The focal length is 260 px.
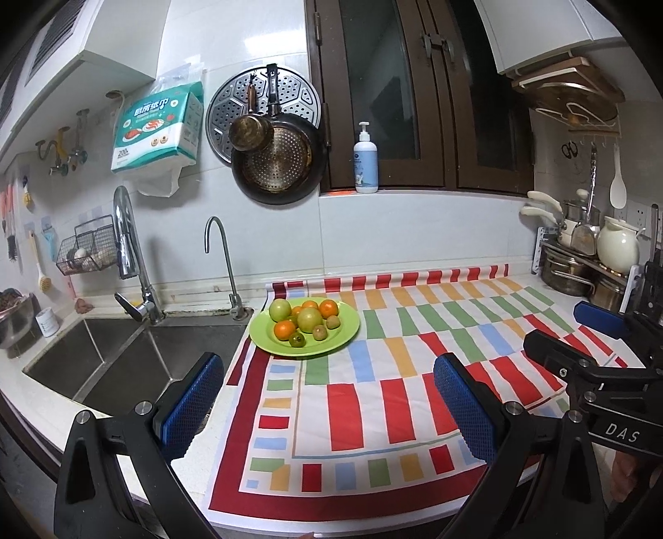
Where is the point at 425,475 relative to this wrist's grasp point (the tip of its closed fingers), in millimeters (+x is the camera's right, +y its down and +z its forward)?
(106, 177, 75)

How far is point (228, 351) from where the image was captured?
0.485 metres

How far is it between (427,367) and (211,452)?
0.343 metres

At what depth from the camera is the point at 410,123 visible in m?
0.597

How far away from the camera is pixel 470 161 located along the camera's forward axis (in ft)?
2.049

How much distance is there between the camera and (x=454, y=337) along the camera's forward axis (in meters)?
0.436

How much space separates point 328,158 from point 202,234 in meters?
0.399

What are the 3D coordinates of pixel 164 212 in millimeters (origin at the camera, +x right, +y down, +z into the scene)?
(-461, -196, 590)

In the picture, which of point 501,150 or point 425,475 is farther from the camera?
point 501,150

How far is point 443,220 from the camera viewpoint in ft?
2.067

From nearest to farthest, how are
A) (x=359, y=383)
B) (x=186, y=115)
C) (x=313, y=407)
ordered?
(x=313, y=407) → (x=359, y=383) → (x=186, y=115)

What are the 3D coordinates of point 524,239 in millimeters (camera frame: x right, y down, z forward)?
(649, -140, 654)

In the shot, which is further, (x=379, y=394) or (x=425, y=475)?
(x=379, y=394)

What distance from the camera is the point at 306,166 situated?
52.9cm

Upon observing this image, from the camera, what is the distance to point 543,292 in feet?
1.817

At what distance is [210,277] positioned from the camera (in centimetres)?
67.0

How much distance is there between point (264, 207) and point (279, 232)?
0.076m

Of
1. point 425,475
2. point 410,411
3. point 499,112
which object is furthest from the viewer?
point 499,112

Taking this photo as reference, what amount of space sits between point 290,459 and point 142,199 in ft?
2.443

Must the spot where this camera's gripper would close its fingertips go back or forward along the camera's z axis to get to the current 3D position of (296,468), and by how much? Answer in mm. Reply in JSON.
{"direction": "forward", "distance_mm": 102}

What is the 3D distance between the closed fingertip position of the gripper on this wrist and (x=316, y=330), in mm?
335

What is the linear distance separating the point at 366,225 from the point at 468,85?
59.0 centimetres

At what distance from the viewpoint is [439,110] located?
570 mm

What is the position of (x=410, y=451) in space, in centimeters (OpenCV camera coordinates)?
(9.6, 19.9, 23.9)

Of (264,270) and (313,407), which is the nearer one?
(313,407)

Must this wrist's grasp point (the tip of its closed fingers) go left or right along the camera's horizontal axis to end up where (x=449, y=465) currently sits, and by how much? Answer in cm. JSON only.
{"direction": "right", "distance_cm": 13.7}

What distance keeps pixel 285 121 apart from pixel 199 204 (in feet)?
1.007
